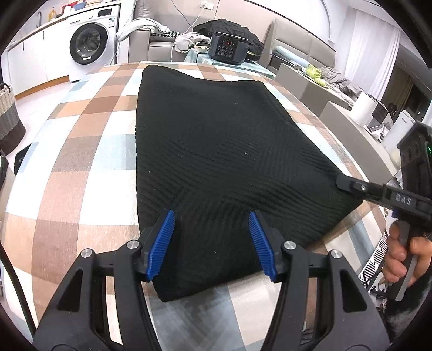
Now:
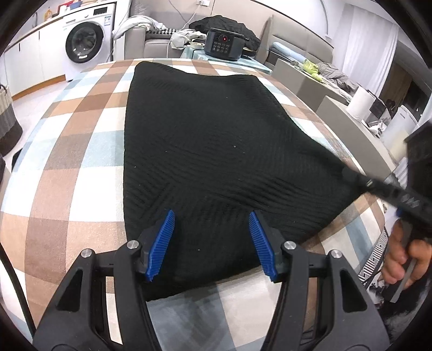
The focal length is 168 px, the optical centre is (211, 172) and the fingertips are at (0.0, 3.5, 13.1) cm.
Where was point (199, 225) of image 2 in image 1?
[209, 229]
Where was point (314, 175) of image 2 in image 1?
[320, 182]
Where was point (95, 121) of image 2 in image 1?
[103, 124]
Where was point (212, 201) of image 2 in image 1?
[225, 207]
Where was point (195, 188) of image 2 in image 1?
[210, 194]
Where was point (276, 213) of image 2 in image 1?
[283, 220]
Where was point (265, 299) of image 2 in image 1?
[266, 303]
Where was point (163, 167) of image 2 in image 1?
[177, 172]
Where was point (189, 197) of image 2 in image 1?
[204, 202]
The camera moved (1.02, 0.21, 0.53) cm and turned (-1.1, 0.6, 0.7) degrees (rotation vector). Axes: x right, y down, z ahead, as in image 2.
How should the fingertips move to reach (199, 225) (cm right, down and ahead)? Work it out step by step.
Same point in image 1: (209, 229)
Lens distortion: small
Corrected for the turn = (209, 229) rotated by (1.1, -0.6, -0.7) degrees = (208, 225)
Disparity in x = 208 - 199 = 9 px, too small to triangulate
Estimated depth ≈ 12.6 cm
Right of the camera ≈ -0.9 cm
Down from the camera ≈ 4.2 cm
Offset = (right, down, depth) - fingertips = (-0.9, 4.2, 12.6) - (0.0, 3.5, 13.1) = (-0.9, 0.7, -0.5) cm
Between the fingers? yes
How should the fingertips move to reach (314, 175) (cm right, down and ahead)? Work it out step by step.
Same point in image 1: (320, 182)
Lens distortion: too large to triangulate
Estimated depth ≈ 18.2 cm
Right of the camera ≈ 13.0 cm
Down from the camera ≈ 0.4 cm
Offset = (right, down, depth) - fingertips = (13.0, 0.4, 18.2) - (0.0, 3.5, 13.1) = (13.0, -3.1, 5.1) cm
Between the fingers? no
